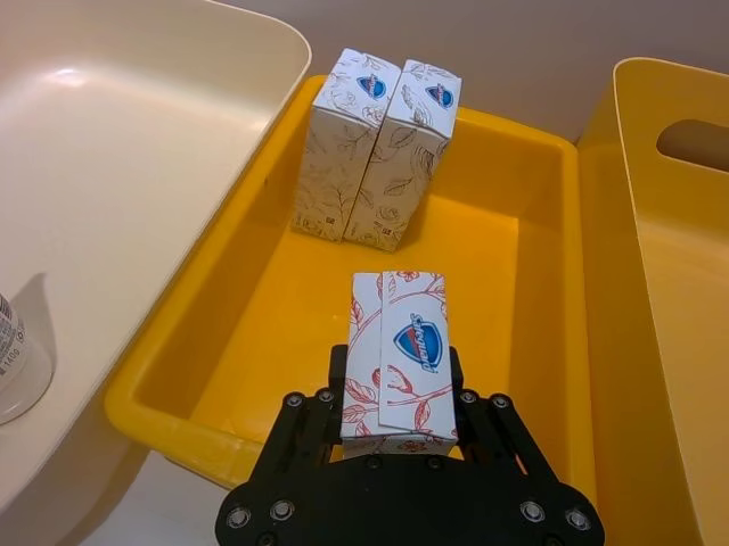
Prompt: Relative to the camera, is the spot at column 47, row 105 farther off than the spot at column 363, row 428?
(A) No (B) Yes
Response: B

Prompt: Tell me the distance from the viewpoint to the spot at column 25, row 511.
(A) 0.030 m (B) 0.141 m (C) 0.065 m
Response: B

Prompt: I'd like to know which is nearer the camera: the spot at column 73, row 88 or the spot at column 248, row 369.
(A) the spot at column 73, row 88 (B) the spot at column 248, row 369
Response: B

Prompt: closest to cam between the spot at column 105, row 519 and the spot at column 658, row 215?
(A) the spot at column 658, row 215 (B) the spot at column 105, row 519
Response: B

Prompt: distance the spot at column 363, row 428 and the spot at column 105, row 519
(A) 0.143 m (B) 0.304 m (C) 0.031 m (D) 0.067 m
Response: A

Prompt: Distance from the spot at column 25, row 511 to the spot at column 47, row 105?
(A) 0.067 m (B) 0.698 m (C) 0.146 m (D) 0.319 m
Response: D

